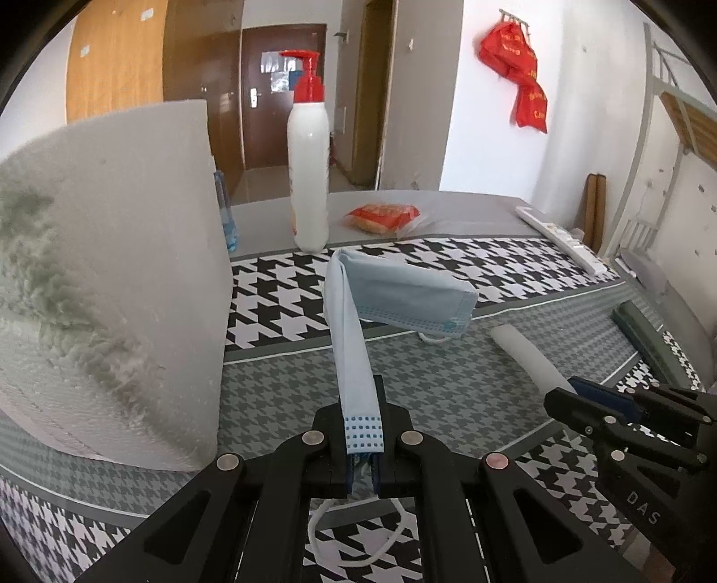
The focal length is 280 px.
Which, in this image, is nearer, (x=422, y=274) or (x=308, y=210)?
(x=422, y=274)

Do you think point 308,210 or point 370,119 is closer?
point 308,210

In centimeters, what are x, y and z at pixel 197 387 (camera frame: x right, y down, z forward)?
(-8.3, 3.8, 12.0)

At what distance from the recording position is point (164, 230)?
0.309 feet

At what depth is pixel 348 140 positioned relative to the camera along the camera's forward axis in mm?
2509

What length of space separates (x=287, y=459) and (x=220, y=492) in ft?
0.07

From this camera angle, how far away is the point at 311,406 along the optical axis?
15.4cm

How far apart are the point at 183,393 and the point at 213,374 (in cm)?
4.4

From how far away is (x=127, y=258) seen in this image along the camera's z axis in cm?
6.7

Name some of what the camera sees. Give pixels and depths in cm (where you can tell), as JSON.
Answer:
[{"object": "large paper roll", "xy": [107, 287]}, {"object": "blue face mask", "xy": [399, 292], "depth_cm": 14.4}]

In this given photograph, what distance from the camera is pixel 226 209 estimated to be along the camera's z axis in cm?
25.2

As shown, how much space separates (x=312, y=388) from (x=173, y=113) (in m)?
0.17

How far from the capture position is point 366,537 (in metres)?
0.10

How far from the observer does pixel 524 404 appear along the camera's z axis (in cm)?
15.8

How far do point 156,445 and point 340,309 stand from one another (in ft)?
0.32

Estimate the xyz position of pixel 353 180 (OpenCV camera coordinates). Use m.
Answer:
(-0.075, -1.341, 2.579)

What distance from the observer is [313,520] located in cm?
10.5

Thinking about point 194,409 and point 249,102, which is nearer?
point 194,409
